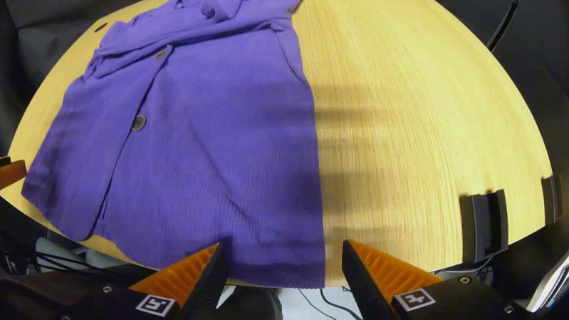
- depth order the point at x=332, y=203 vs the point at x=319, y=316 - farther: The point at x=319, y=316.
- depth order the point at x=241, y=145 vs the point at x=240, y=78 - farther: The point at x=240, y=78.
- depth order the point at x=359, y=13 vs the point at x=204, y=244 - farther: The point at x=359, y=13.
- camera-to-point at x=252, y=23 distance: 11 inches.
